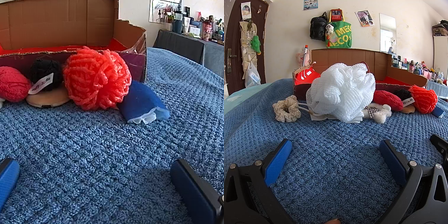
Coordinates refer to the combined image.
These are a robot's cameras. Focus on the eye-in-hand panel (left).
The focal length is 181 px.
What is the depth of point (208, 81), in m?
0.27
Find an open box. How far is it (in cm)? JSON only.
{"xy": [54, 22], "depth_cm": 41.8}
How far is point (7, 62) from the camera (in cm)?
20.3
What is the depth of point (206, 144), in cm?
12.5
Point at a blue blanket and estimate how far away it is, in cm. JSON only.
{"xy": [95, 146], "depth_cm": 12.5}
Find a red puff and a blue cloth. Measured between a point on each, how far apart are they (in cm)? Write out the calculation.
Red puff: at (96, 78), depth ~ 14.5 cm
Blue cloth: at (142, 103), depth ~ 15.7 cm
Gap in the image plane ~ 4.5 cm
Depth gap = 15.7 - 14.5 = 1.2 cm
Straight-line distance = sqrt(gap in the image plane**2 + depth gap**2) = sqrt(4.5**2 + 1.2**2) = 4.7 cm
